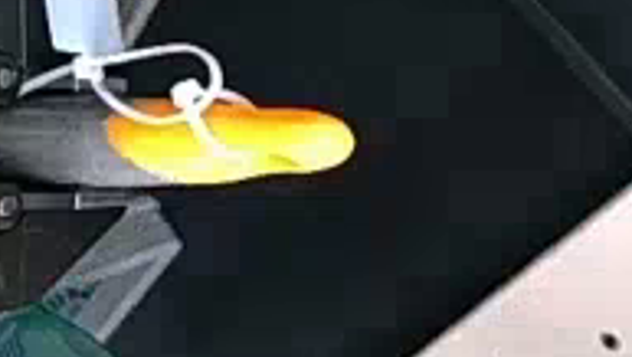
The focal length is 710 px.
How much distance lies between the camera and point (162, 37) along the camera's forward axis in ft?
1.46

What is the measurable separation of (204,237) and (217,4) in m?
0.14

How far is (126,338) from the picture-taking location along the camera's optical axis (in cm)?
50.5

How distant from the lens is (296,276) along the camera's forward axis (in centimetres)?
40.2

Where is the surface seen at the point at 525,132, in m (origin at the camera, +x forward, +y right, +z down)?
(0.300, 0.091, -0.020)

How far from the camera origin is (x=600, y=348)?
0.870 feet

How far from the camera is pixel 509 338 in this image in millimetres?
289

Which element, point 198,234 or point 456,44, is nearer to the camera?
point 456,44

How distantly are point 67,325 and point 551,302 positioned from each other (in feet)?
0.65

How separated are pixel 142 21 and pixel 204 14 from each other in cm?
5.5

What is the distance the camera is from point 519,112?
300mm

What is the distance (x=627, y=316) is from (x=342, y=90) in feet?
0.58

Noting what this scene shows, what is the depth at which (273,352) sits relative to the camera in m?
0.42

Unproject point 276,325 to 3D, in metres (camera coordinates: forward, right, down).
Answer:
(0.416, -0.021, 0.084)

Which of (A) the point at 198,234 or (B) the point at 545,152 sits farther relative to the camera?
(A) the point at 198,234

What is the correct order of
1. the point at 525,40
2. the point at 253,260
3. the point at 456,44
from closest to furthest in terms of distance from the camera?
the point at 525,40, the point at 456,44, the point at 253,260

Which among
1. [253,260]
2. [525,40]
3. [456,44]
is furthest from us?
[253,260]

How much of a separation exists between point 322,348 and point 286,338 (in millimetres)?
25

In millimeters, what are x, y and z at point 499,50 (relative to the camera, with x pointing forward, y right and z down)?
(302, 81, -56)

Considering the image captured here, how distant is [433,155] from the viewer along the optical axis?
0.33 metres

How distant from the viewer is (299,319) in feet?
1.33

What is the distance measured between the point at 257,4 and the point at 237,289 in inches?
6.56

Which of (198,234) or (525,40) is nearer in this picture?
(525,40)
